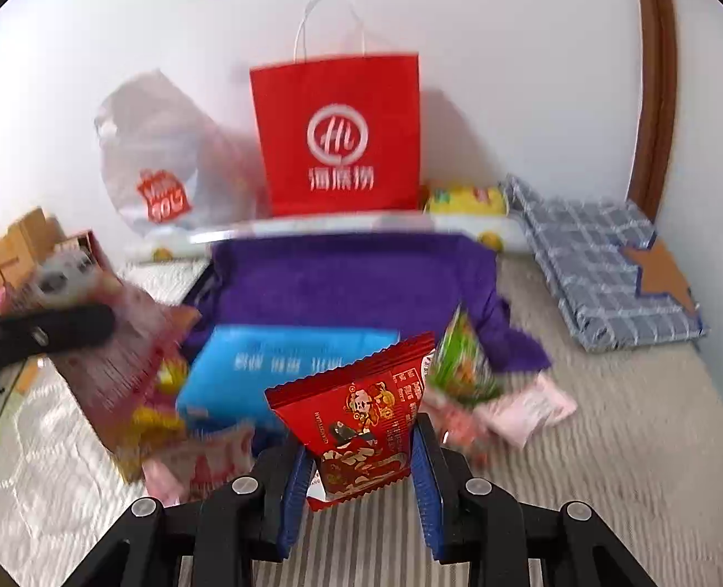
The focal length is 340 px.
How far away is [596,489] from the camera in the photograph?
17.8 cm

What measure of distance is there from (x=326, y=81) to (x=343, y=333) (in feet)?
1.130

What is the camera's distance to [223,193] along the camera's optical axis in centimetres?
47.8

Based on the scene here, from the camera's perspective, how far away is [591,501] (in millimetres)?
171

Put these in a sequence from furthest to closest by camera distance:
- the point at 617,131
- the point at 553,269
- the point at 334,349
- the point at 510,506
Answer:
the point at 617,131 > the point at 553,269 > the point at 334,349 > the point at 510,506

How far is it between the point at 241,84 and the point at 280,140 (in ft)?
0.617

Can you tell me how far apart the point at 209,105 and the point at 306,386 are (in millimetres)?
628

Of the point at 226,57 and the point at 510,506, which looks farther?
the point at 226,57

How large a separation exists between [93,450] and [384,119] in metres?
0.505

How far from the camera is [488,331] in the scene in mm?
280

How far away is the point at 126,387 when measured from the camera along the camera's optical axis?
121 millimetres

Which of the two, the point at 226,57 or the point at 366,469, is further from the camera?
the point at 226,57

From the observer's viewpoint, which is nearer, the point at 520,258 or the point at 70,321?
the point at 70,321

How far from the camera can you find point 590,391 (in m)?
0.256

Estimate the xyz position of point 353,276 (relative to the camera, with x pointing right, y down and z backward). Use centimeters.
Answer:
(-0.9, -2.0, -41.1)

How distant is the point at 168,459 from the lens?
0.164 metres

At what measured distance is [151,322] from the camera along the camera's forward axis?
0.136 metres

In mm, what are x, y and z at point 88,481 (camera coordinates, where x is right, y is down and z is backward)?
(-245, 156, -193)

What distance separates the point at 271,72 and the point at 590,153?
56.2 cm

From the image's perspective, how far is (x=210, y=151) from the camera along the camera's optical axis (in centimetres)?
44.5

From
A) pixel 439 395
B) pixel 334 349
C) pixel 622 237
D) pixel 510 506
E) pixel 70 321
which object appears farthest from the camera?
pixel 622 237

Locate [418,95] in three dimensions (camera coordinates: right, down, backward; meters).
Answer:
(0.072, -0.259, -0.383)

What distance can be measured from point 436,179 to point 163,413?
0.546m
